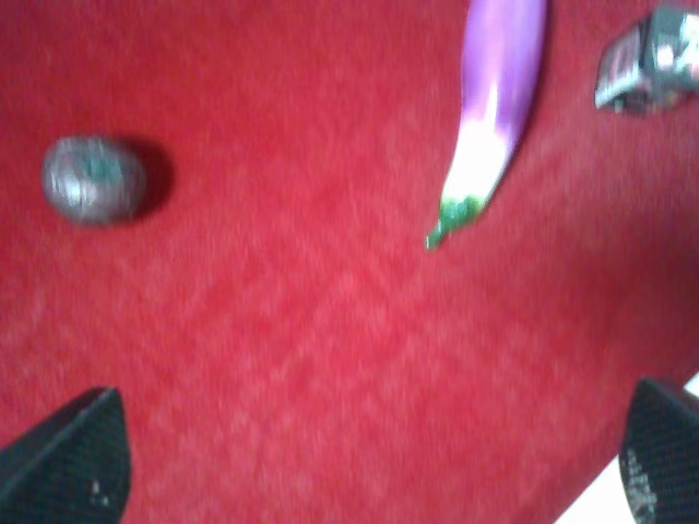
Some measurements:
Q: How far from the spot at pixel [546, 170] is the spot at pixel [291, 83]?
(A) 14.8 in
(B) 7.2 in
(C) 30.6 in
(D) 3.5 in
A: B
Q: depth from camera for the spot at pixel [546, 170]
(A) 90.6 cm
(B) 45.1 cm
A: B
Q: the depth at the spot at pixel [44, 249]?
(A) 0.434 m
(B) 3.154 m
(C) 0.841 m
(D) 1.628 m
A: A
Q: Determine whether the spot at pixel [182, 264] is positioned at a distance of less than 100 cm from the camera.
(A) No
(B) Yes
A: B
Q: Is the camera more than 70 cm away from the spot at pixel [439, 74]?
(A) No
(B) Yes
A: A
